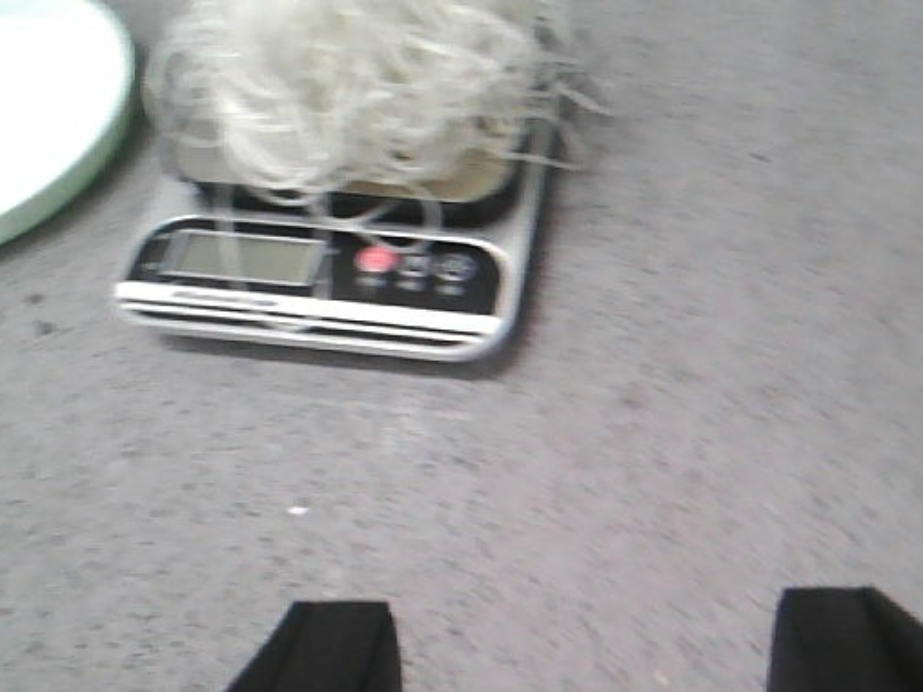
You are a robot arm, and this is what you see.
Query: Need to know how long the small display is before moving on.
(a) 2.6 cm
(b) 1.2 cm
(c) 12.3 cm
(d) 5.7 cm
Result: d
